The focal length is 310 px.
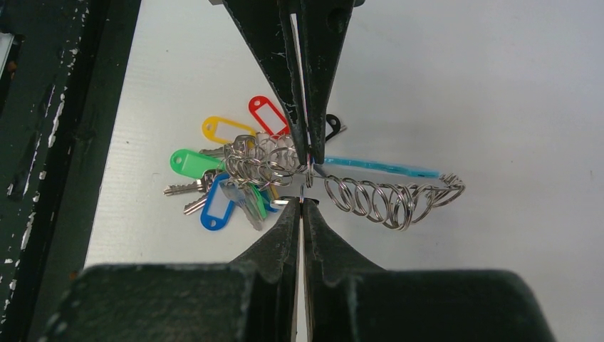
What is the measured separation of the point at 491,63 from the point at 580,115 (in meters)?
0.14

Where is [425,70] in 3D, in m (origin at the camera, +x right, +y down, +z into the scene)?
(0.137, -0.115, 0.347)

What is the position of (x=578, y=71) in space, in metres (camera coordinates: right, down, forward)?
(0.361, -0.131, 0.399)

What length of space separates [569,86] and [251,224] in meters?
0.43

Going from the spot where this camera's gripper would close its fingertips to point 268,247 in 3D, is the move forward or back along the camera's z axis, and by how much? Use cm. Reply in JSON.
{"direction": "back", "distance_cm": 6.1}

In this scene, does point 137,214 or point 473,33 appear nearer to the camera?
point 137,214

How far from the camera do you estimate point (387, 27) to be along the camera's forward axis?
13.77 inches

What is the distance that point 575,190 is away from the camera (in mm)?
352

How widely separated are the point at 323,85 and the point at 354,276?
0.346 feet

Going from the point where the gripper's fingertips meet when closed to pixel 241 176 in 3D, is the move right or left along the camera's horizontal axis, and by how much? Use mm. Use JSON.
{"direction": "left", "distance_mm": 43}

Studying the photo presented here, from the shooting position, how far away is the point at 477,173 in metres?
0.33

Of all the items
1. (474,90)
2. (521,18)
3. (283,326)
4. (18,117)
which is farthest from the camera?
(521,18)

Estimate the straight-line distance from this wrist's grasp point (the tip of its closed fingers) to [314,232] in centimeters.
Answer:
4.9

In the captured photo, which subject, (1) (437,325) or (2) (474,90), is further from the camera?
(2) (474,90)

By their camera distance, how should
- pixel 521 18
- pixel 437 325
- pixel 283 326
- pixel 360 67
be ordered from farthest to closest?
pixel 521 18, pixel 360 67, pixel 283 326, pixel 437 325

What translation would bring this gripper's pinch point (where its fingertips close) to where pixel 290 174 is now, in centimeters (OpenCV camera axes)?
(-0.6, -1.6, 2.5)

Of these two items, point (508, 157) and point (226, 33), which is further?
point (508, 157)

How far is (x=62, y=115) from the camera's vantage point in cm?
25.5

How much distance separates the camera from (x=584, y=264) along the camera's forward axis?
33.0 centimetres

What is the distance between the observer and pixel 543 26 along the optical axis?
0.41m

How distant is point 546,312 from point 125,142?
0.43 meters

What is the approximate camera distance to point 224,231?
0.26 metres

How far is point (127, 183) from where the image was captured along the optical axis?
0.826 ft

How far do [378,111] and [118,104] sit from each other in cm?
24.9

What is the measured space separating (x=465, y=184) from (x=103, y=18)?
15.65 inches

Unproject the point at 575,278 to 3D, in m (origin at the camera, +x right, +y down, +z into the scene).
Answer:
(0.288, 0.114, 0.323)

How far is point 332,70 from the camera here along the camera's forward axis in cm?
12.3
